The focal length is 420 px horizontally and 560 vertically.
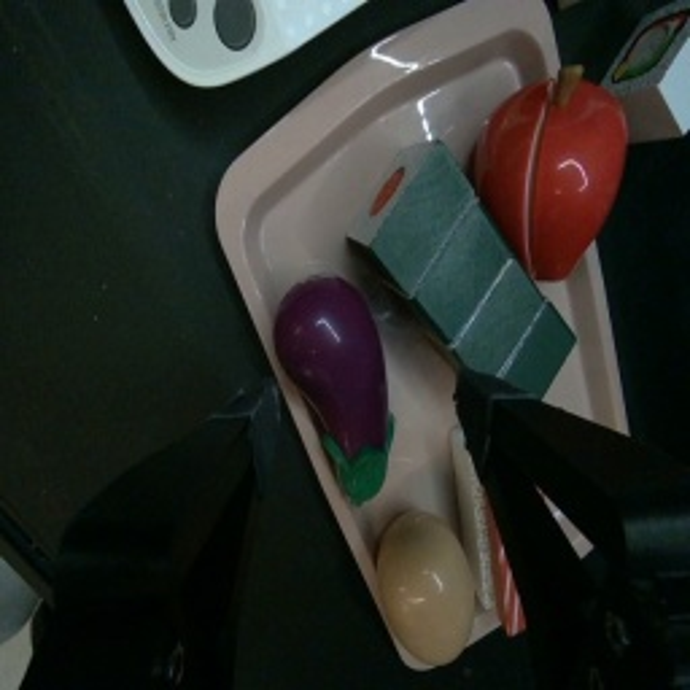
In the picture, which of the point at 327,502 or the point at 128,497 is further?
the point at 327,502

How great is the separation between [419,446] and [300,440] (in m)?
0.066

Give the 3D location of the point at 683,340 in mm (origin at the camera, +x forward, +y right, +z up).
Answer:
(261, 211, 3)

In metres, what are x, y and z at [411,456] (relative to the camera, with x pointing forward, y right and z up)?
(0.237, 0.037, -0.046)

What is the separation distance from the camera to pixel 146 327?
193mm

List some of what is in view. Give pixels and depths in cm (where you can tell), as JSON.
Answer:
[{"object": "pink tray", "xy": [281, 206], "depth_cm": 19.1}, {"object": "tomato", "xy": [553, 168]}]

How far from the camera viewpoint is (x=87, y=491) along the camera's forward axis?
0.662 ft

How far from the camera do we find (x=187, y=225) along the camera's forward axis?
188mm

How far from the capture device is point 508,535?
11.6cm

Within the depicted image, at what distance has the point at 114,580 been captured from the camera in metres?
0.069

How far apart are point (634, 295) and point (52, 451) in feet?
1.043

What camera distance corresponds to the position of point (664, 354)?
261 millimetres

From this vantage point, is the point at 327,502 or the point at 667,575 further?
the point at 327,502

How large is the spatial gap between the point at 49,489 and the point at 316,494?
129 mm

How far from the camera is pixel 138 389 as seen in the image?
0.648 feet

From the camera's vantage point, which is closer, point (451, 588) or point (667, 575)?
point (667, 575)

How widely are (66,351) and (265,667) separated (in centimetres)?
17.2

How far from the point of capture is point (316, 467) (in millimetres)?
215
